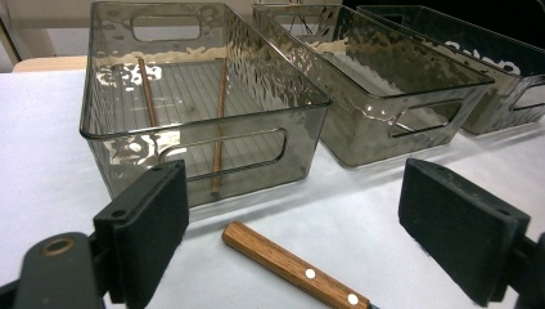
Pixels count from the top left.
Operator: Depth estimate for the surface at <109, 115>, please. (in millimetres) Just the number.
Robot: 245
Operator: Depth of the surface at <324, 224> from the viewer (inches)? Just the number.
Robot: 8.3
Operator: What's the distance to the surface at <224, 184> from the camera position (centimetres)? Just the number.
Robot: 20.2
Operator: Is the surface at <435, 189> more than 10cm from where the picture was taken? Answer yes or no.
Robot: no
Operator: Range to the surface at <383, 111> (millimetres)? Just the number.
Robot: 221
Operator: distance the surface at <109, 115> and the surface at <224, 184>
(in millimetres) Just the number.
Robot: 129
